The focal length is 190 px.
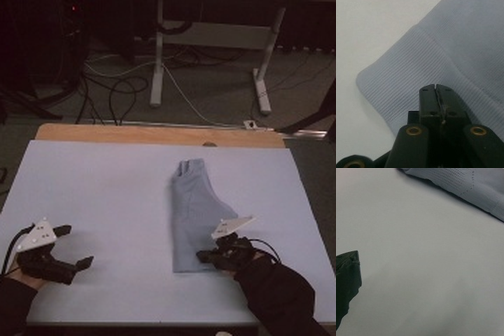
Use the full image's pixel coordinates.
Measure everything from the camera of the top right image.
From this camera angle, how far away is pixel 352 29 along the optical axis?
6.63 inches

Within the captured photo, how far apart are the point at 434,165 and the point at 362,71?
9.2 cm

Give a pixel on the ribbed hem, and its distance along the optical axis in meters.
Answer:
[406, 74], 0.127 meters

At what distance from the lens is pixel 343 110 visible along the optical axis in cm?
13.7

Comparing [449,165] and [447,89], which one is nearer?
[449,165]

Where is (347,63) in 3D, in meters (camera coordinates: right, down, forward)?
(-0.059, -0.017, 0.154)

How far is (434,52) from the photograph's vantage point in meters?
0.132

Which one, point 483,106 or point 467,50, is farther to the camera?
point 467,50

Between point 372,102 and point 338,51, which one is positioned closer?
point 372,102

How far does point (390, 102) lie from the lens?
116 mm

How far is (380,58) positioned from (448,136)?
0.277 feet

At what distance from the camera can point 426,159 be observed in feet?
0.184

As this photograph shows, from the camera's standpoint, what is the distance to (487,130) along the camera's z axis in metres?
0.071

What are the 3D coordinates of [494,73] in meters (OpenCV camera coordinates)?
(0.044, -0.006, 0.112)

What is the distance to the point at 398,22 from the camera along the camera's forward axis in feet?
0.536

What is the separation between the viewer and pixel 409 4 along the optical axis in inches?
6.69

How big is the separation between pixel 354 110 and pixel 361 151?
1.18 inches
